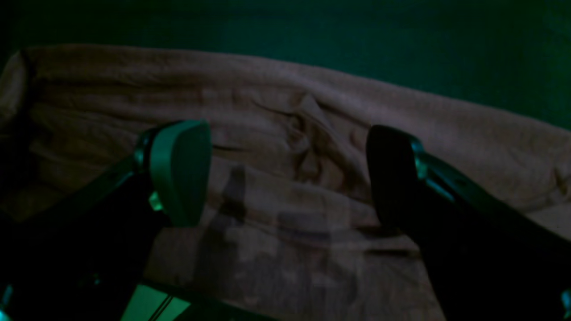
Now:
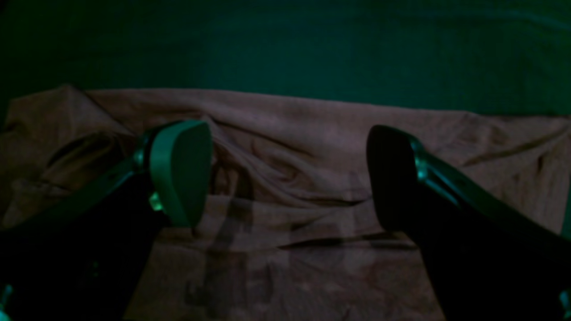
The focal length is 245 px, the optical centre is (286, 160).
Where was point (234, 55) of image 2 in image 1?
[347, 32]
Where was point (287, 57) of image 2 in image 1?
[409, 43]
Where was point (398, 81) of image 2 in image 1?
[539, 90]
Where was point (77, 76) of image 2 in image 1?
[167, 31]
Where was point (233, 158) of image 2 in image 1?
[334, 147]
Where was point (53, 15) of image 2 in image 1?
out of view
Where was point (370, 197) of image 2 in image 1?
hidden
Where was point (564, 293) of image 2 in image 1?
on the gripper
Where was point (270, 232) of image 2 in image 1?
[361, 233]
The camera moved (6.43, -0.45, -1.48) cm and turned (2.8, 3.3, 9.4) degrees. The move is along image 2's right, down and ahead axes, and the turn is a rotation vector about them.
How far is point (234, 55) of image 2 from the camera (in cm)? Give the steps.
In image 1: (347, 32)
Lens distortion: small
Corrected for the turn = (347, 32) rotated by (-2.8, -3.3, -9.4) degrees = (311, 41)
Shift in x = 311 - 234 = 77 px
Pixels from centre = 311 - 286 = 25 px
Depth = (focal length * move right - pixels from centre * move ahead) / shift = (245 * 6.43 - 25 * (-1.48)) / 77 = (1575.35 - (-37)) / 77 = 1612.35 / 77 = 20.9 cm
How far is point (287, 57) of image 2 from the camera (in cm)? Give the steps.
In image 1: (409, 43)
Lens distortion: small
Corrected for the turn = (409, 43) rotated by (-2.8, -3.3, -9.4) degrees = (371, 44)
Shift in x = 371 - 287 = 84 px
Pixels from centre = 371 - 286 = 85 px
Depth = (focal length * move right - pixels from centre * move ahead) / shift = (245 * 6.43 - 85 * (-1.48)) / 84 = (1575.35 - (-125.8)) / 84 = 1701.15 / 84 = 20.3 cm
